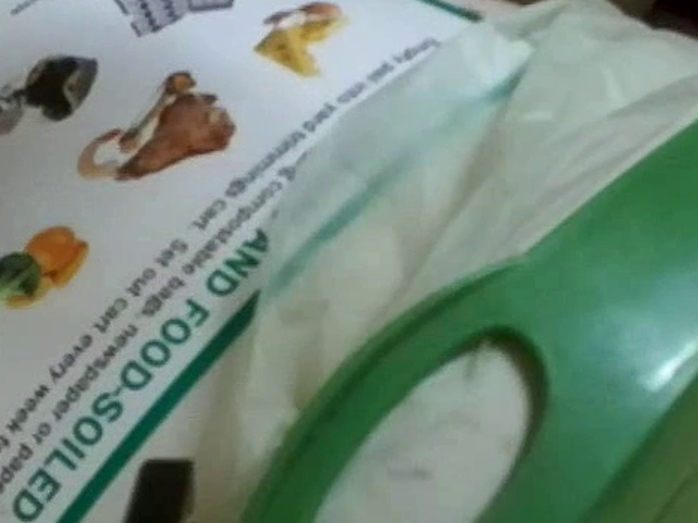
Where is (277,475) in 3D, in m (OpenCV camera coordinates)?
(-0.011, 0.032, 0.162)

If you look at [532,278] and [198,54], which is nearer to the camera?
[532,278]

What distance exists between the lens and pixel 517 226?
181 millimetres

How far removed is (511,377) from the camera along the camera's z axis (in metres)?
0.161

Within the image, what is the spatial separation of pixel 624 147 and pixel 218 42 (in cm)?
9.5

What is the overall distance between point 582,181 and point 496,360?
0.039 metres

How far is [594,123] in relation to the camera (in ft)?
0.671

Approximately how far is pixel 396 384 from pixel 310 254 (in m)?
0.040

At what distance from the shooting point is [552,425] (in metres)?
0.155

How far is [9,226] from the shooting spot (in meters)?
0.219

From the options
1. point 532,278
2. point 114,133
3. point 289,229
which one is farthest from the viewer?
point 114,133

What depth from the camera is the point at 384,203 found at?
0.200 m

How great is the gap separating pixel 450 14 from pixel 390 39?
18 millimetres

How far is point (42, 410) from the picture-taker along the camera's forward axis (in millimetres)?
195

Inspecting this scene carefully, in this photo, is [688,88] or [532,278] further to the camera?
[688,88]

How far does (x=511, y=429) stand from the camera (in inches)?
6.20

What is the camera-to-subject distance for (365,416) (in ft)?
0.532

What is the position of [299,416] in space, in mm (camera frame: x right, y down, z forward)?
(-8, 24, 170)

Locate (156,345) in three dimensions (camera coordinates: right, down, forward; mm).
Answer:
(-35, 15, 197)

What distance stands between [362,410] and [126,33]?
12.3 centimetres

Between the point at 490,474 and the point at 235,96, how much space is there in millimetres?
109

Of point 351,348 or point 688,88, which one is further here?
point 688,88

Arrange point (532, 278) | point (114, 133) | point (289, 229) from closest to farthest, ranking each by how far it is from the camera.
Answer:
point (532, 278) < point (289, 229) < point (114, 133)
